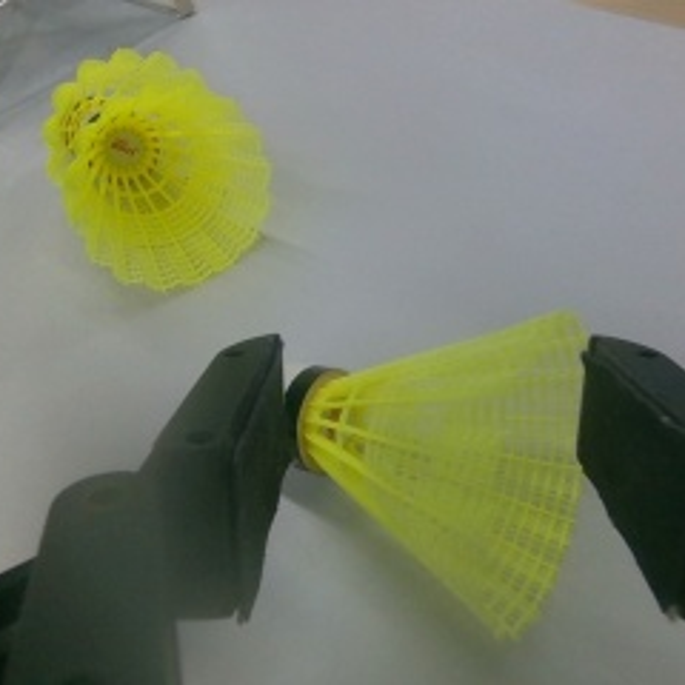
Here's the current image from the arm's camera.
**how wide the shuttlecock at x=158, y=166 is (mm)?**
62 mm

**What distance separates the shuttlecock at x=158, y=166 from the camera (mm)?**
233 mm or so.

